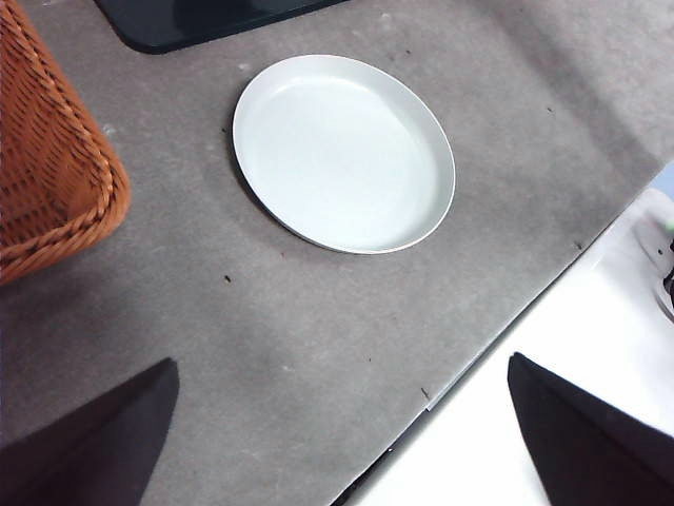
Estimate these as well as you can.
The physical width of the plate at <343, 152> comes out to 18.8cm.
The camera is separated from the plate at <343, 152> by 39.8cm.
